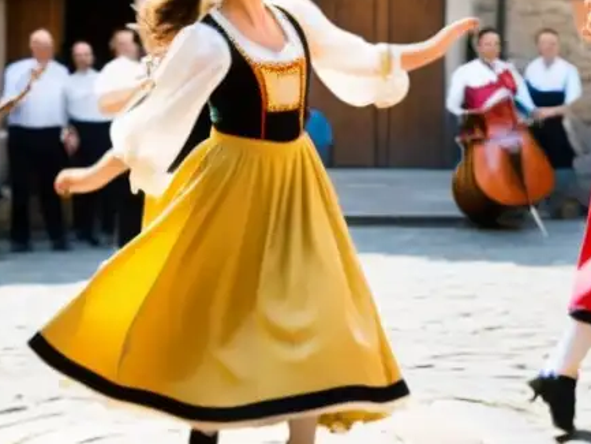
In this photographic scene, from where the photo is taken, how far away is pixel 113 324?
5.49 metres

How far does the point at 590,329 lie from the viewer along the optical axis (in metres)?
6.42

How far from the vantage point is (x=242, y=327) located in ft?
17.7

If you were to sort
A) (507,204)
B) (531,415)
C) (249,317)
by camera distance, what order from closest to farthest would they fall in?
(249,317), (531,415), (507,204)

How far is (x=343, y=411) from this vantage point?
5456 millimetres

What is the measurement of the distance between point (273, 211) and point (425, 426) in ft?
4.70

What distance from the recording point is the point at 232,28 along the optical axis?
18.3 ft

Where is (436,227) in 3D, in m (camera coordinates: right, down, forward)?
(1.23, 0.05, 15.95)

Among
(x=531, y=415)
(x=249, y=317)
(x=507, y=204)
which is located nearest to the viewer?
(x=249, y=317)

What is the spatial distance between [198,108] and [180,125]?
77 millimetres

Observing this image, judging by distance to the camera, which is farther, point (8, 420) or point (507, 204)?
point (507, 204)

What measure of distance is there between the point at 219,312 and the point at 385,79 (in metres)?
1.02

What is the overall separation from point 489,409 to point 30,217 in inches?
393

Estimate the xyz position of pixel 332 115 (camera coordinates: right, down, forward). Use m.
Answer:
(0.42, -1.23, 20.94)

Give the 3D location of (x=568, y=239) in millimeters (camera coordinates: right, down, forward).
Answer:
(2189, 146, 14498)

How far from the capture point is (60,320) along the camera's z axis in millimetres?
5527

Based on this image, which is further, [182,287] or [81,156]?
[81,156]

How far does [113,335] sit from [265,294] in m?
0.47

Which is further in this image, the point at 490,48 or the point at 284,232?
the point at 490,48

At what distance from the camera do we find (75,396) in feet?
23.6

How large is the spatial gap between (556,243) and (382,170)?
6.52 m

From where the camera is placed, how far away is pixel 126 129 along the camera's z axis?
560 cm

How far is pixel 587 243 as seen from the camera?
21.5 ft
